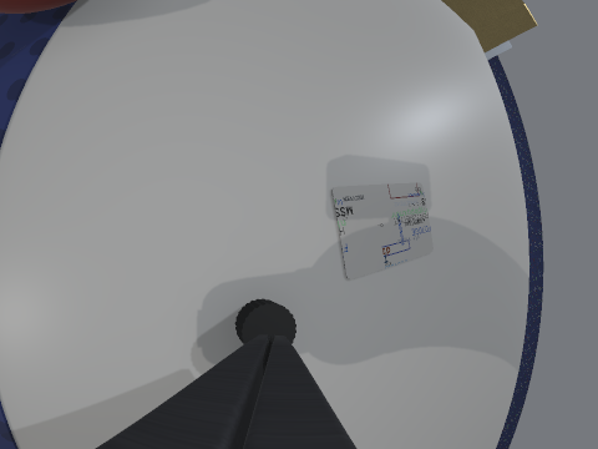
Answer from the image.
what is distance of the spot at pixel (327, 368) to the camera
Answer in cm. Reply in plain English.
It's about 13.5 cm away.

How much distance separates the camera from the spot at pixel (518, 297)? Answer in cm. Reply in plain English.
Somewhere near 27.7 cm.

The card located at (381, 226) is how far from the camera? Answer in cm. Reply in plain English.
That's 16.2 cm.

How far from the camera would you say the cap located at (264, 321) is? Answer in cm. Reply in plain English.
Estimated at 11.0 cm.

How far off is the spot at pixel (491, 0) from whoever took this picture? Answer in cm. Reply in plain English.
Estimated at 52.4 cm.

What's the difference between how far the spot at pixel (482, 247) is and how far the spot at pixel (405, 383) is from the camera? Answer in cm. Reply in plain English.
Something like 6.5 cm.

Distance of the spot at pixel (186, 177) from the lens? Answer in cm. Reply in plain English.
Close to 11.5 cm.

